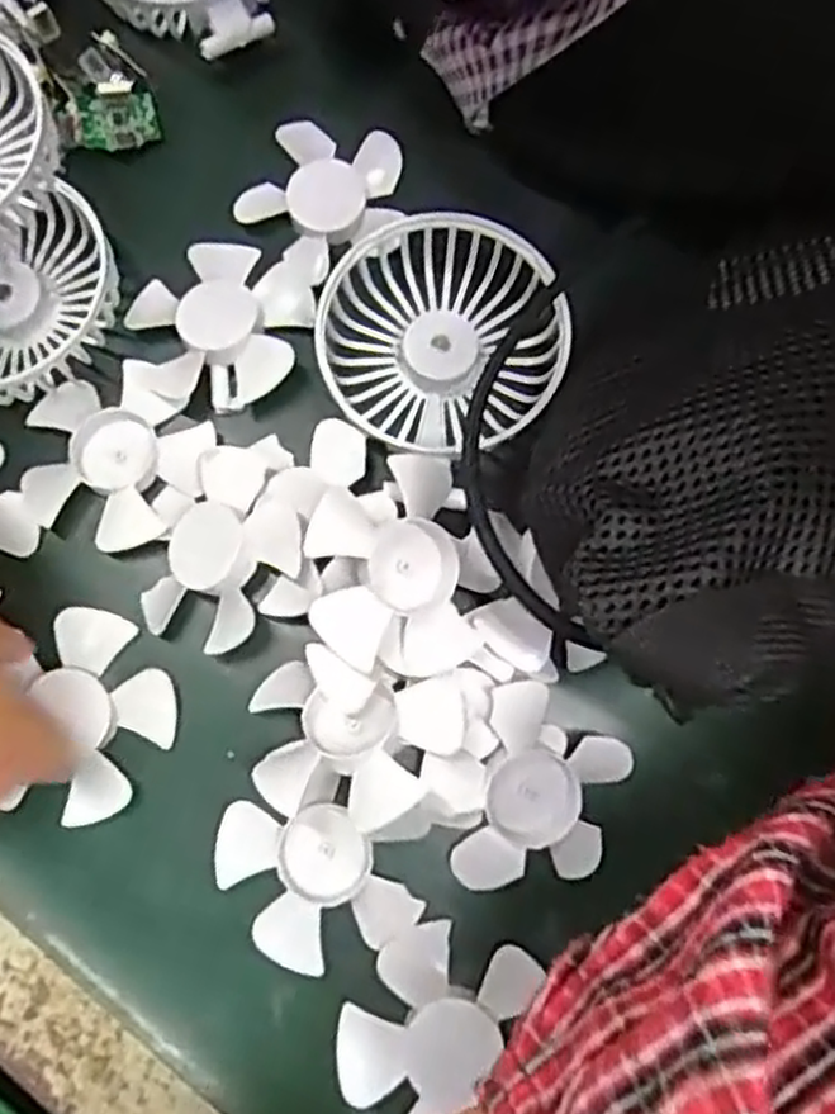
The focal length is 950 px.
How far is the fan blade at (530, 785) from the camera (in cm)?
32.0
